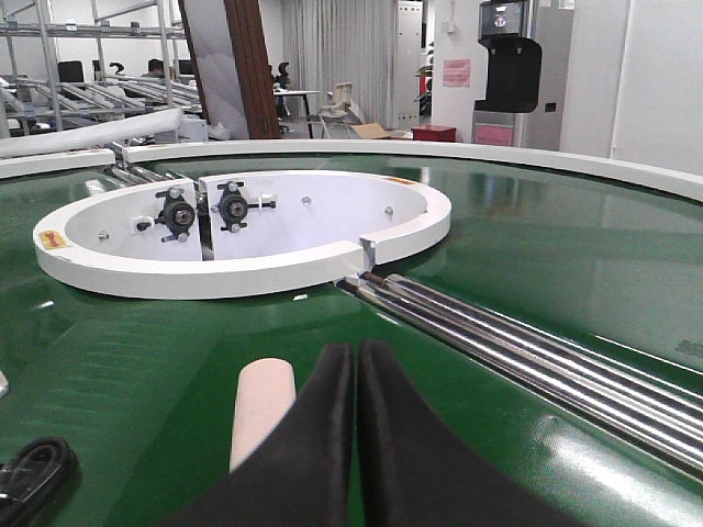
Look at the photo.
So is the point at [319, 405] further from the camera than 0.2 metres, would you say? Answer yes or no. no
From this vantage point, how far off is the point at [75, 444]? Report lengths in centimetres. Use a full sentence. The range from the camera to the point at [75, 444] is 39.2 centimetres.
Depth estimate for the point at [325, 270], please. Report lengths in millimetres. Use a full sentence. In camera coordinates, the point at [325, 270] has a depth of 649 millimetres.
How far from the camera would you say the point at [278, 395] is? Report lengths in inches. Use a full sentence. Relative to the camera, the point at [278, 395] sits at a depth of 13.6 inches.
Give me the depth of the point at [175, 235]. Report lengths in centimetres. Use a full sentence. The distance from the camera to the point at [175, 235] is 105.9 centimetres.
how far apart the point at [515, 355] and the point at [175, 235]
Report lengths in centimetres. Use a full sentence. The direct distance between the point at [515, 355] and the point at [175, 235] works out to 75.4 centimetres.
